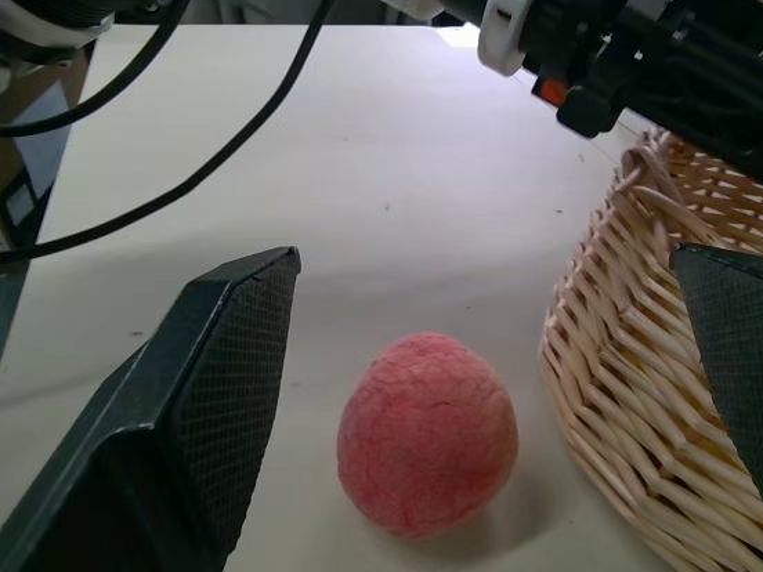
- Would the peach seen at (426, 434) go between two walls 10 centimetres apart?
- Yes.
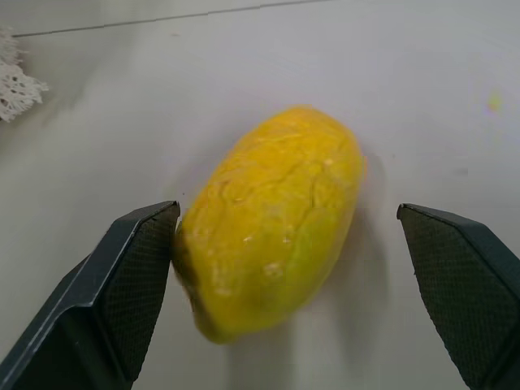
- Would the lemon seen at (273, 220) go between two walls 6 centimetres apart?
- Yes.
